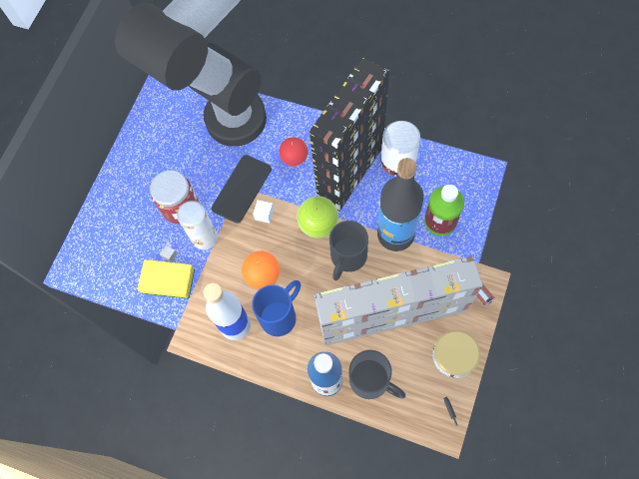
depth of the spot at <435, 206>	1.3 metres.
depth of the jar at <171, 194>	1.3 metres.
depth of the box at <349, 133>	1.2 metres.
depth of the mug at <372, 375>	1.3 metres.
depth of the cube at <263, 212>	1.4 metres.
